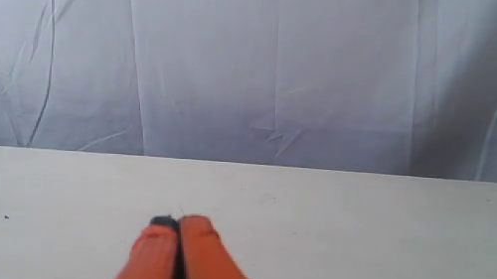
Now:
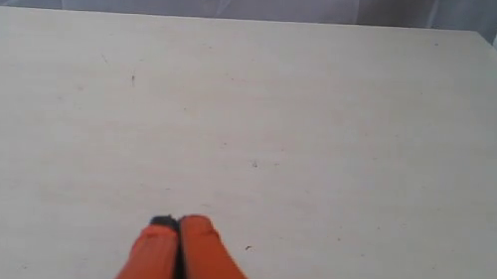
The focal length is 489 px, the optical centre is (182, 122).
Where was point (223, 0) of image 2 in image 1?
[283, 142]
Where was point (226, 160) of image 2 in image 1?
out of view
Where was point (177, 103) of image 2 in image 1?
[245, 256]
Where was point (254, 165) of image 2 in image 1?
out of view
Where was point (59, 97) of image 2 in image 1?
hidden
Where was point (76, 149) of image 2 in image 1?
out of view
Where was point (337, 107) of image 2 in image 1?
[390, 265]
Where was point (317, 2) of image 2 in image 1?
[371, 145]
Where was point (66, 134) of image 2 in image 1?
out of view
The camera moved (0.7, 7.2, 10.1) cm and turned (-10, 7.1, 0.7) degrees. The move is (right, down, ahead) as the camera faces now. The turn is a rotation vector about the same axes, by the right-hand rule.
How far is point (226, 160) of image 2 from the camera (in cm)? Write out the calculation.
In image 1: out of view, so can't triangulate
Depth: about 42.2 cm
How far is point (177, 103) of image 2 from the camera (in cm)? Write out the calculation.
In image 1: (245, 256)
Lens distortion: small
Without the rotation = (245, 256) rotated by (10, -7.1, -0.7) degrees = (184, 166)
Disparity in y = 166 - 103 = 63 px
Pixels from centre = 166 - 122 = 44 px
Depth = (focal length * move down - pixels from centre * move ahead) / disparity = (489 * 7.2 - 44 * 10.1) / 63 = (3520.8 - 444.4) / 63 = 3076.4 / 63 = 48.8 cm
